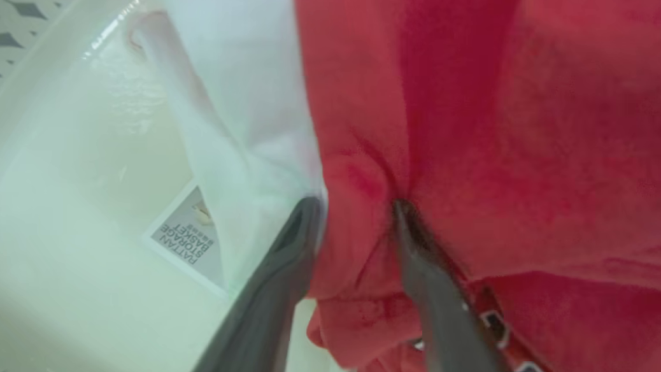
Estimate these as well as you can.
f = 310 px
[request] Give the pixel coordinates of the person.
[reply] I can't see the person here.
[request] Point to the label sticker.
[reply] [188, 243]
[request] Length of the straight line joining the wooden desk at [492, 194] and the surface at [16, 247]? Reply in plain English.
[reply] No wooden desk in view, so I can't say.
